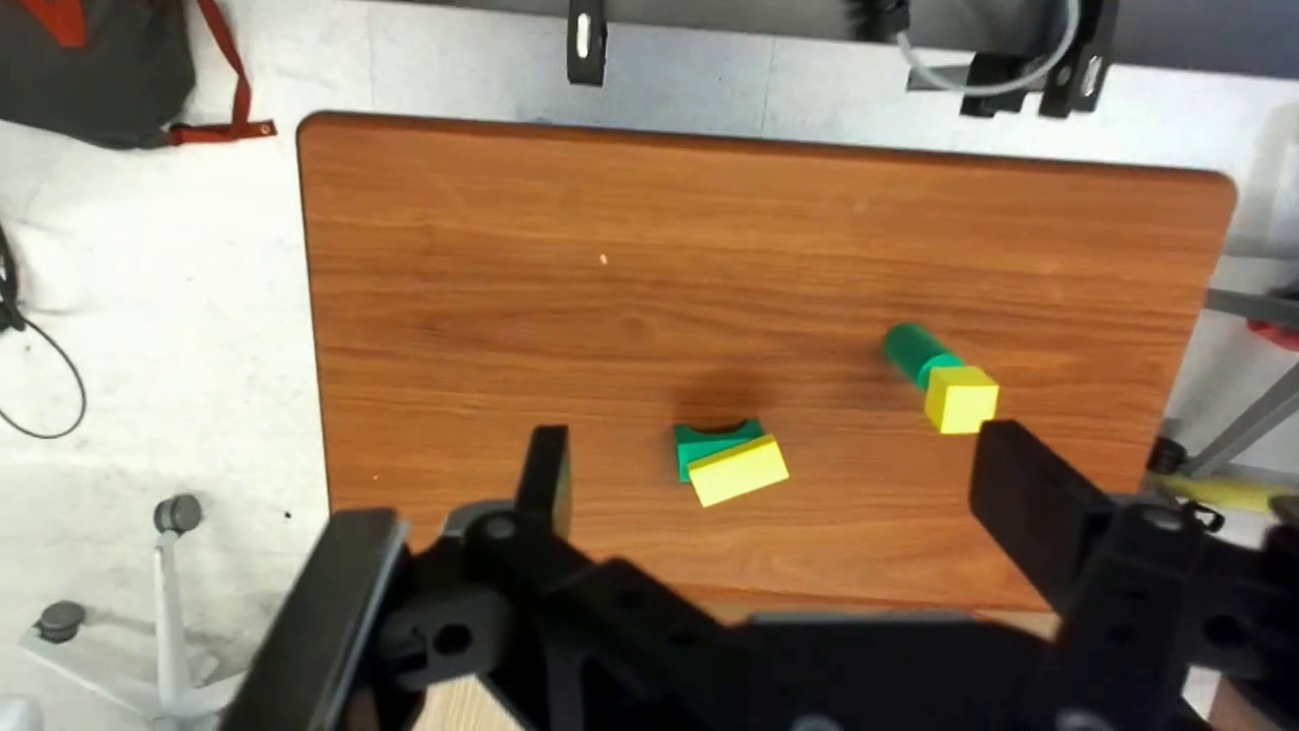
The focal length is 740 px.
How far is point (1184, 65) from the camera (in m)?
0.44
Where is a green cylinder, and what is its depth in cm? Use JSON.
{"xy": [917, 353], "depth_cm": 47.3}
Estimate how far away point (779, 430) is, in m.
0.53
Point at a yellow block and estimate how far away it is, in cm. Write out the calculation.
Pixel: (746, 468)
Endpoints: (695, 487), (781, 454)
Span in pixels = √((781 − 695)² + (487 − 454)²) = 92 px
Real span ≈ 6.4 cm
Distance = focal length × real span ÷ span in pixels = 740 × 6.4 ÷ 92 = 51.5 cm
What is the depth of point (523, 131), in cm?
46.3
